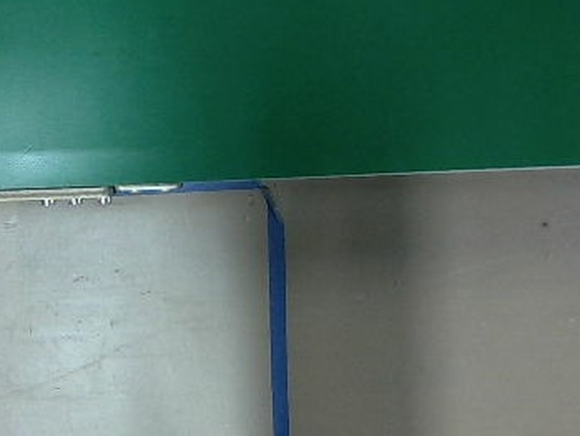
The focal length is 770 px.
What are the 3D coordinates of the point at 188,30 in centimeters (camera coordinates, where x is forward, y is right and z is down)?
(37.2, -4.9, -9.1)

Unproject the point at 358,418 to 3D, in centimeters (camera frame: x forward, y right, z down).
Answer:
(48.6, 4.2, 12.5)

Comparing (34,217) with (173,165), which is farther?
(34,217)

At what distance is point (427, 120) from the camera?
15.33 inches

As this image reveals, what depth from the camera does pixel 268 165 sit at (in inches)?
15.14

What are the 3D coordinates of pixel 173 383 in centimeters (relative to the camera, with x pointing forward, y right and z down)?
(47.1, -7.2, 10.2)

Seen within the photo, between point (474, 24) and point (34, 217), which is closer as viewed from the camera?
point (474, 24)

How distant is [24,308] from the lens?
0.454 meters

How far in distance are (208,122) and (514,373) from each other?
255 mm

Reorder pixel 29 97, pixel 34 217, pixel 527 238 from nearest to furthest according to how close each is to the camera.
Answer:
pixel 29 97
pixel 34 217
pixel 527 238

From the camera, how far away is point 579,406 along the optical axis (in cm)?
49.8

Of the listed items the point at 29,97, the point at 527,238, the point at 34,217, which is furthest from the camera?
the point at 527,238

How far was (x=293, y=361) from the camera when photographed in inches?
18.72

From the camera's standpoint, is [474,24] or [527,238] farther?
[527,238]

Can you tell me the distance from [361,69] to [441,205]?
12.0 cm

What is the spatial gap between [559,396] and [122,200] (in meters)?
0.296

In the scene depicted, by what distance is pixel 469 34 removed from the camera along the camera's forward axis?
0.385 metres

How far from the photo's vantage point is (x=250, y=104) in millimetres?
380

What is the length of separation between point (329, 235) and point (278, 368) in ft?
0.291

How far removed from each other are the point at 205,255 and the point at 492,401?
20.2 cm

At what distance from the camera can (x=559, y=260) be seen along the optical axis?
0.480 metres

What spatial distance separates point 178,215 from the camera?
17.85 inches

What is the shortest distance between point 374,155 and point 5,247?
0.734 ft
